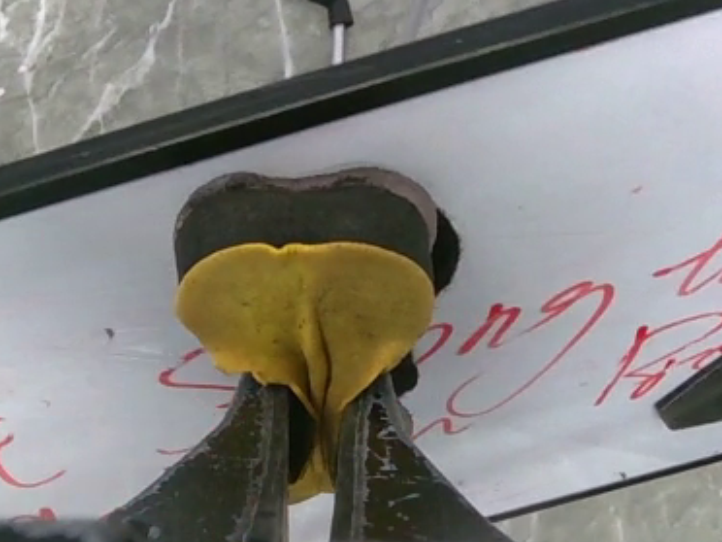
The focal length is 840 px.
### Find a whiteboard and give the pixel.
[713, 101]

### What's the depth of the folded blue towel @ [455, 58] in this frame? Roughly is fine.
This image doesn't seem to have a folded blue towel in it.

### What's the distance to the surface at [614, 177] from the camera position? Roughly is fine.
The depth is 5 in.

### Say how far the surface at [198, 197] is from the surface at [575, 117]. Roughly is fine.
Roughly 2 in.

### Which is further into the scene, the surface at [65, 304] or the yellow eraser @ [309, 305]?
It would be the surface at [65, 304].

